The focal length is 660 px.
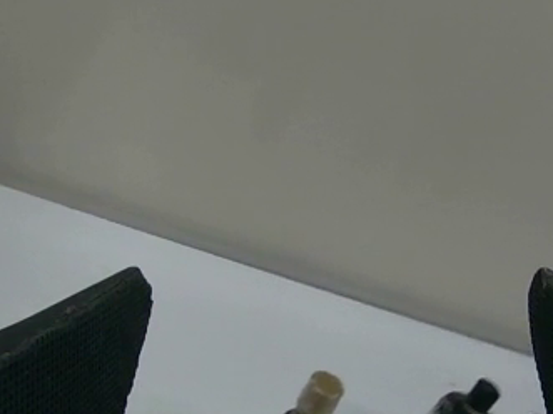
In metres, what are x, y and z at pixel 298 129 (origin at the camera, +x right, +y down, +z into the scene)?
(0.028, -0.093, 0.792)

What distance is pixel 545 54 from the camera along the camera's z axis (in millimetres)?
741

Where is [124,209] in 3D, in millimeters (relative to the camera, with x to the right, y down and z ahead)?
(-187, 3, 849)

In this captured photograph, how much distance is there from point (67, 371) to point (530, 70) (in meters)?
0.747

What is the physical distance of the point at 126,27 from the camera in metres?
0.736

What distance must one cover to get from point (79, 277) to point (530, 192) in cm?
56.0

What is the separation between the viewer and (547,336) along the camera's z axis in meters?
0.124

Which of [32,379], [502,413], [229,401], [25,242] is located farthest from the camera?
[502,413]

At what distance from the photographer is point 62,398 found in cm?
11.1

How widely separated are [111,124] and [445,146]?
0.401 metres

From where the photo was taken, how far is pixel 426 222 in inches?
33.77

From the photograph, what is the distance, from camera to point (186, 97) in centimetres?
77.6

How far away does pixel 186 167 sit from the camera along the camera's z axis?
819mm

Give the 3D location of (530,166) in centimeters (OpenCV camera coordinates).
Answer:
(32.8, -5.3, 81.4)

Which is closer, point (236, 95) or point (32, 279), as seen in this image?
point (32, 279)

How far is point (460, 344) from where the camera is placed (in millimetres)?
895

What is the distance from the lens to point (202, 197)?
2.757ft

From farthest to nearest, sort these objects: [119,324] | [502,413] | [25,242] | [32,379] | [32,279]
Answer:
1. [502,413]
2. [25,242]
3. [32,279]
4. [119,324]
5. [32,379]

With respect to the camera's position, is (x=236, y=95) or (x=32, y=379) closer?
(x=32, y=379)

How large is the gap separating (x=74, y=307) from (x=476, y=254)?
0.826 m

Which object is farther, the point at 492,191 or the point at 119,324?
the point at 492,191

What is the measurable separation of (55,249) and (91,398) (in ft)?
2.159

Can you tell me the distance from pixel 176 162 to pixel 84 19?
0.190 meters
